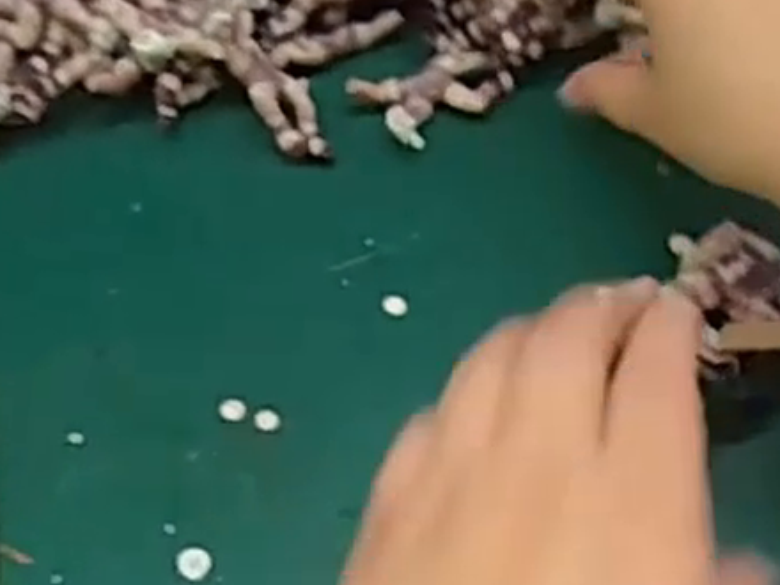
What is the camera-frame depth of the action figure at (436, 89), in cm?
45.3
